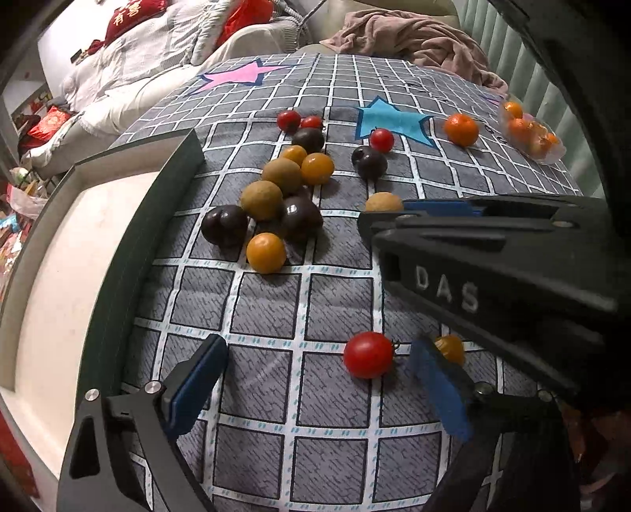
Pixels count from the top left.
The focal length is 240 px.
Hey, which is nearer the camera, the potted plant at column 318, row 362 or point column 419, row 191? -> This image doesn't seem to have a potted plant in it.
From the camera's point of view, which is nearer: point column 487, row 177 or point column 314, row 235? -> Point column 314, row 235.
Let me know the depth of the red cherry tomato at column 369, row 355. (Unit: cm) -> Approximately 9.6 cm.
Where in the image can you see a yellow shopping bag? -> There isn't a yellow shopping bag in this view.
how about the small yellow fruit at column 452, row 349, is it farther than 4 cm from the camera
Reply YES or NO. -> YES.
